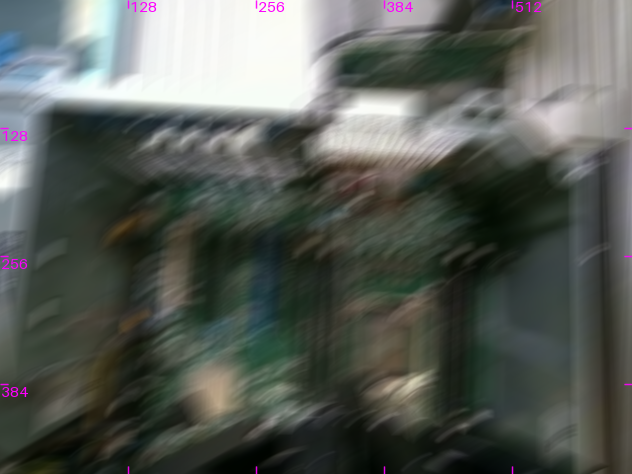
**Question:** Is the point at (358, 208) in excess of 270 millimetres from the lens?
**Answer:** yes

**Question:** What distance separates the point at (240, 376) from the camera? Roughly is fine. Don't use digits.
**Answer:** three hundred fifty-eight millimetres

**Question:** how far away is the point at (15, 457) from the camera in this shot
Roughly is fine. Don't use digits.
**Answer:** two hundred thirty-six millimetres

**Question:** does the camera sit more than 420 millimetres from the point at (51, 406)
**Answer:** no

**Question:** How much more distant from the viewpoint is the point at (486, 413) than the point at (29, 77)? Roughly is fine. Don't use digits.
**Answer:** one hundred thirteen millimetres

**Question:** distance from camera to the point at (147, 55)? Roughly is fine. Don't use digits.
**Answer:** four hundred eight millimetres

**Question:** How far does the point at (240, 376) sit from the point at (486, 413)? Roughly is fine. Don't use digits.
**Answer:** two hundred twenty-five millimetres

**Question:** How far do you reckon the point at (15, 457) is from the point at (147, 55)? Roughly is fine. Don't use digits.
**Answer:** three hundred seventy-two millimetres

